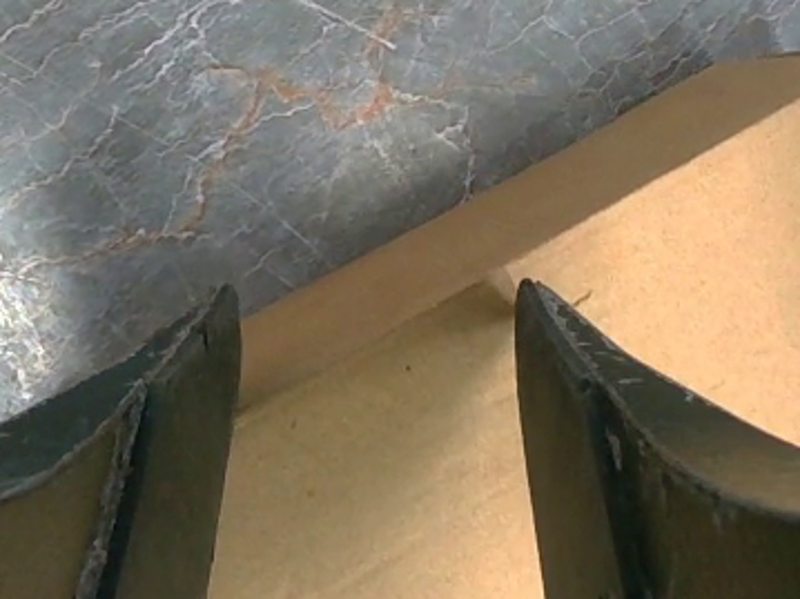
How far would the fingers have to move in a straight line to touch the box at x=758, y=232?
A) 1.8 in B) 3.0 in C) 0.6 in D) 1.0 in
B
